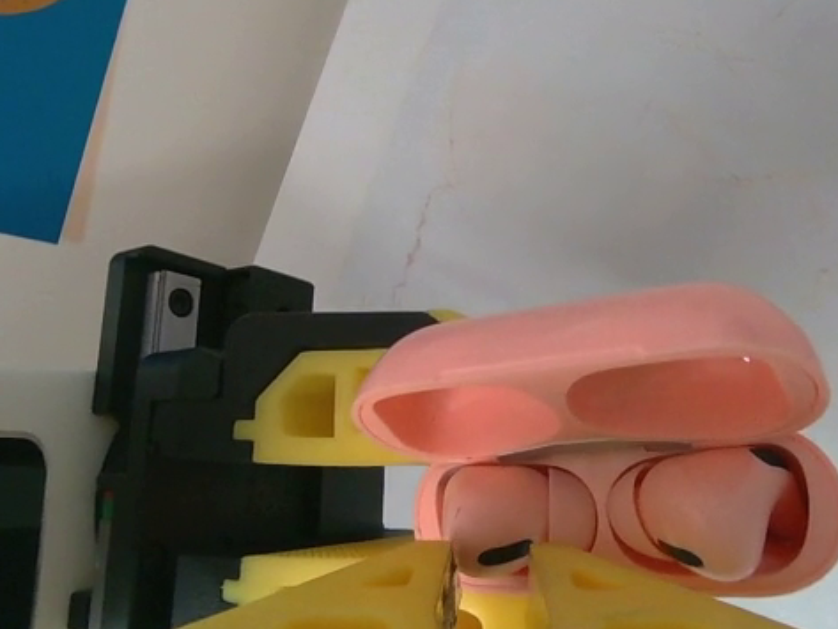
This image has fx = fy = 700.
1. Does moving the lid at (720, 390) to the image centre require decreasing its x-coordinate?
yes
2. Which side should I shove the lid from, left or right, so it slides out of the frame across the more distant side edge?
right
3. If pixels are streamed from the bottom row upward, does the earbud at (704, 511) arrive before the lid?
yes
